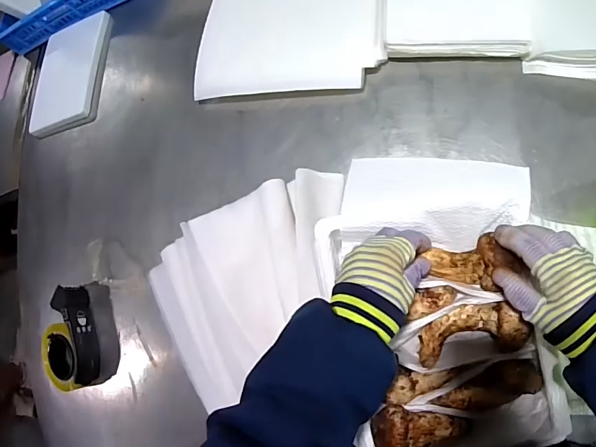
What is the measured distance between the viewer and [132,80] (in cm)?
74.3

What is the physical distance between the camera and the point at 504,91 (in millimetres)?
553

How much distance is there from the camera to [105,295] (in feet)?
2.23

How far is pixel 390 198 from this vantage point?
46.1 cm

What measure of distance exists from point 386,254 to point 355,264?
0.094ft

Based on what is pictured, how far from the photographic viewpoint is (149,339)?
25.58 inches

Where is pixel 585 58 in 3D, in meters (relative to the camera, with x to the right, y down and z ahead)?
(0.388, -0.247, 0.502)

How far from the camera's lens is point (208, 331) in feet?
1.88

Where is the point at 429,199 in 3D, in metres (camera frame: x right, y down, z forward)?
(0.136, -0.025, 0.444)

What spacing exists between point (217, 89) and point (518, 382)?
573mm

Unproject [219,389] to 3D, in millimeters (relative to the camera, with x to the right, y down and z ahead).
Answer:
(-118, 217, 571)

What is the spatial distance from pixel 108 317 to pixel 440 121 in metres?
0.60

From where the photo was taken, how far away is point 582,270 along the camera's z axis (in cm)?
33.1

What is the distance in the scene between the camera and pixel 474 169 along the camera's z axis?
17.79 inches

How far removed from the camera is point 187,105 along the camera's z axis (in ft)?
2.24

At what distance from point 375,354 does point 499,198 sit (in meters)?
0.21
